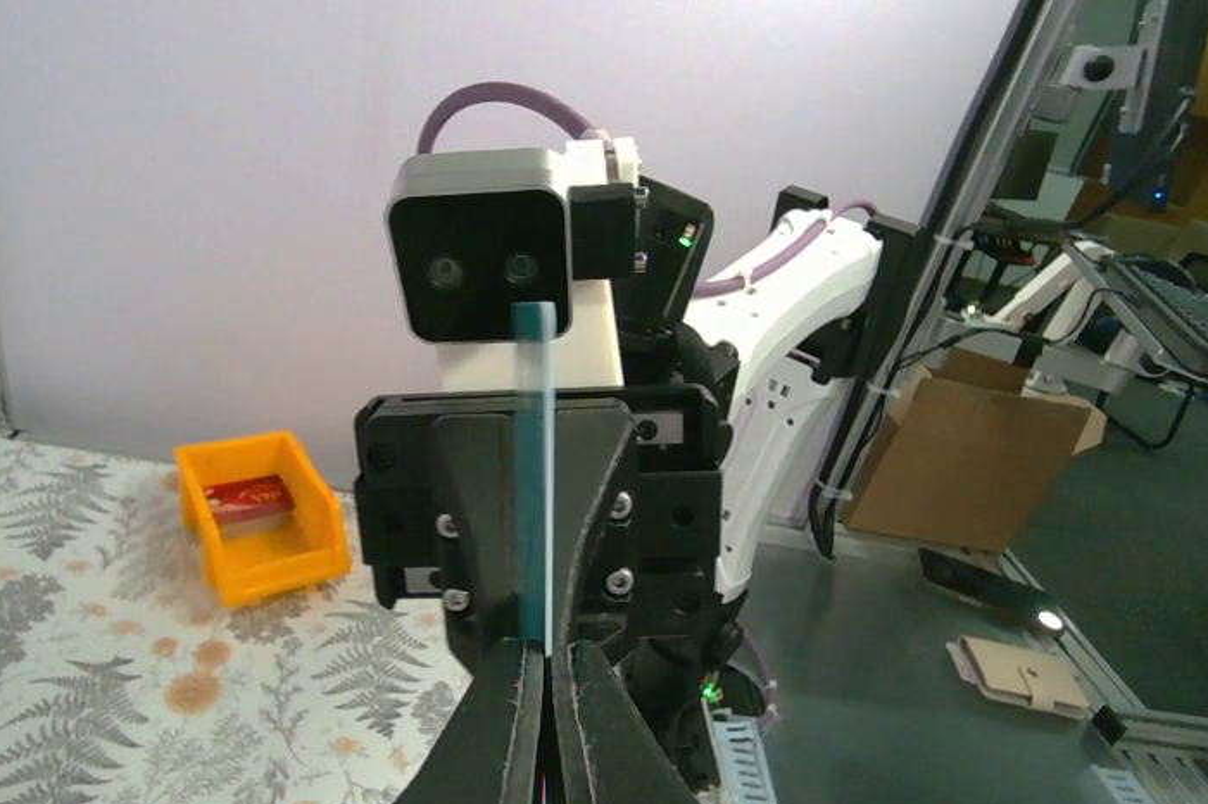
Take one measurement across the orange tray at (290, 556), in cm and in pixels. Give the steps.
Real size ~ 12.5 cm
Opposite edges: (195, 530), (331, 490)
Apparent size = sqrt((331 - 195)**2 + (530 - 490)**2) = 142 px
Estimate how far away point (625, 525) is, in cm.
18.9
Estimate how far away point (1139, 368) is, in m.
0.777
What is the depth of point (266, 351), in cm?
85.3
